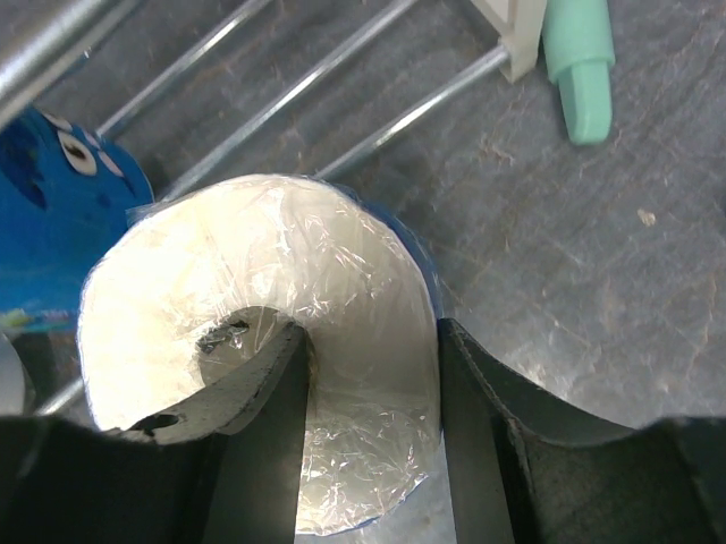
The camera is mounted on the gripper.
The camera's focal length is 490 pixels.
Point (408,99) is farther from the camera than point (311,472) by 0.14 meters.
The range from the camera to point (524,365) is 0.25 meters.
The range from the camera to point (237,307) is 0.14 meters.
